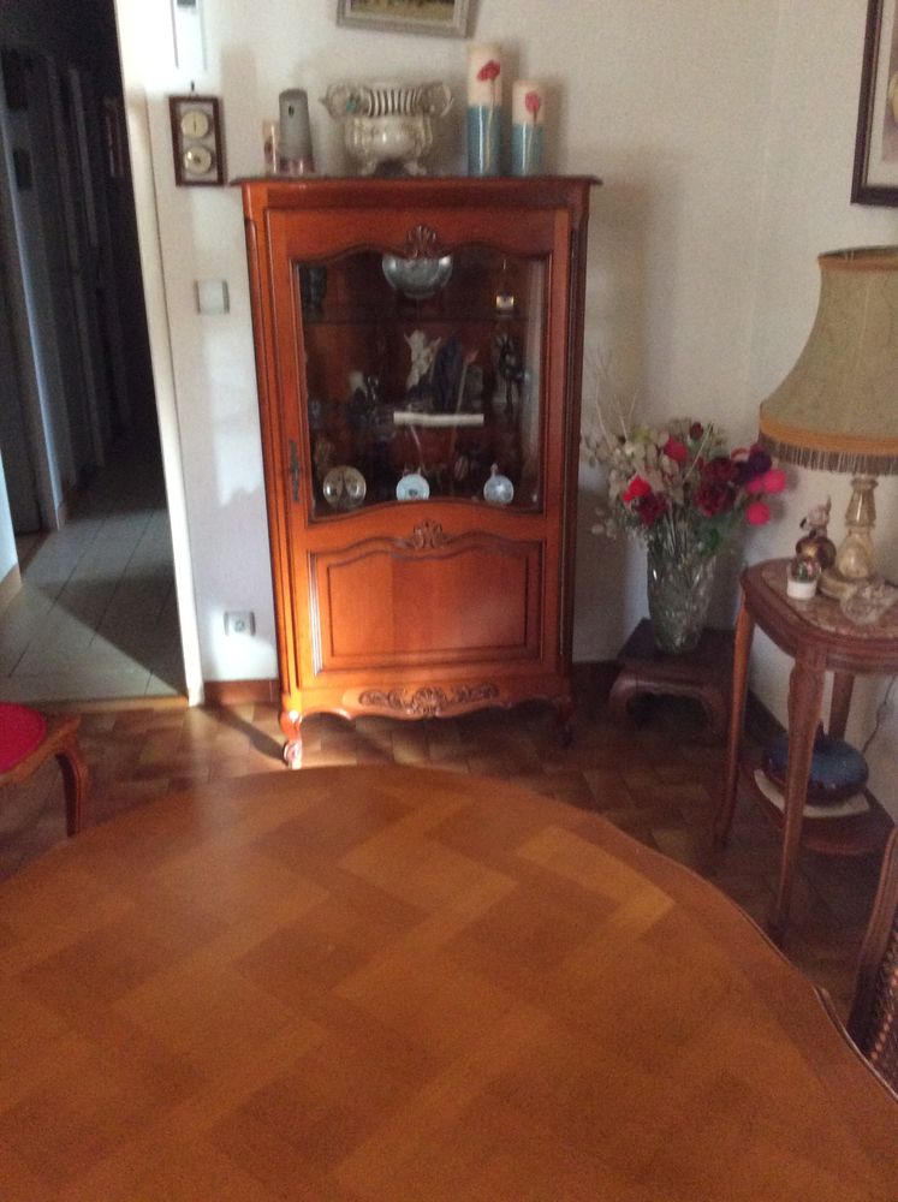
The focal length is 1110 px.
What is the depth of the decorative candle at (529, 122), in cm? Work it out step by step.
Edge pixels: (528, 81), (526, 176)
True span ≈ 22.9 cm
Span in the image = √((528 − 526)² + (176 − 81)²) = 95 px
Distance = focal length × true span / span in the image = 1110 × 22.9 / 95 = 267.6 cm
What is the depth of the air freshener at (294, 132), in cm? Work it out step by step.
Edge pixels: (290, 89), (297, 176)
True span ≈ 20.6 cm
Span in the image = √((297 − 290)² + (176 − 89)²) = 87 px
Distance = focal length × true span / span in the image = 1110 × 20.6 / 87 = 262.8 cm
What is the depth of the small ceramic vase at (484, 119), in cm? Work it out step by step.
Edge pixels: (484, 46), (481, 176)
True span ≈ 31.4 cm
Span in the image = √((484 − 481)² + (176 − 46)²) = 130 px
Distance = focal length × true span / span in the image = 1110 × 31.4 / 130 = 268.1 cm
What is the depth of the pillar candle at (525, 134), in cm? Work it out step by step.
Edge pixels: (528, 81), (526, 176)
True span ≈ 22.9 cm
Span in the image = √((528 − 526)² + (176 − 81)²) = 95 px
Distance = focal length × true span / span in the image = 1110 × 22.9 / 95 = 267.6 cm
